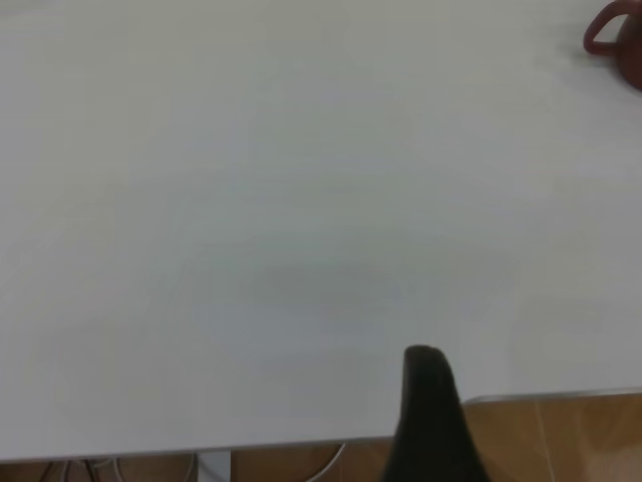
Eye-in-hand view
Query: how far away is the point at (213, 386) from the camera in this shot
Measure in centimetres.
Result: It's about 47.2 centimetres away.
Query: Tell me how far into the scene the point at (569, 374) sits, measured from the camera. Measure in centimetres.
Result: It's 47.2 centimetres away.
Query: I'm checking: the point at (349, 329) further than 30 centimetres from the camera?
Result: yes
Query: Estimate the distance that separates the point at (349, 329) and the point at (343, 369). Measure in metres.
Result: About 0.032 metres.
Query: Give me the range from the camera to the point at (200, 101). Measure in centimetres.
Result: I'd estimate 58.8 centimetres.
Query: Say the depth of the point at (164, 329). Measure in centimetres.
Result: 49.1 centimetres or so.
